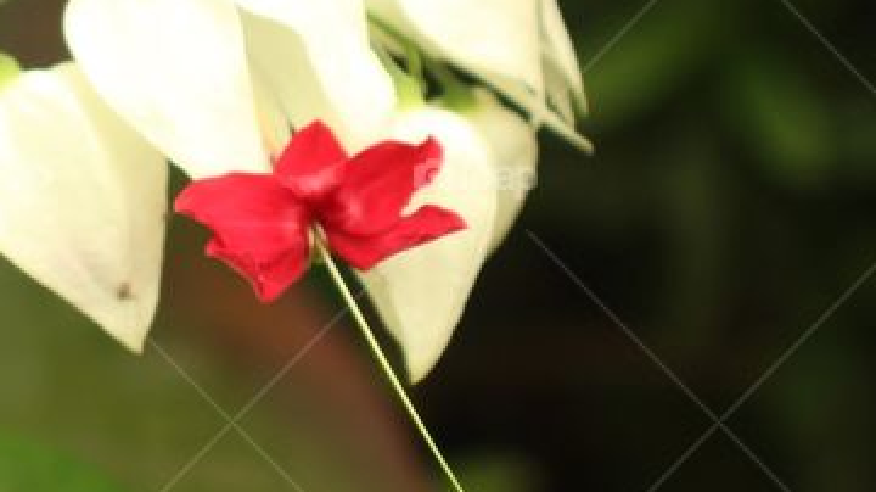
Say the depth of the red flower at <319, 208>. Report lengths in cm.
Answer:
25.3 cm.
how long the red flower at <319, 208> in real life
Report lengths in cm.
Answer:
1.8 cm.
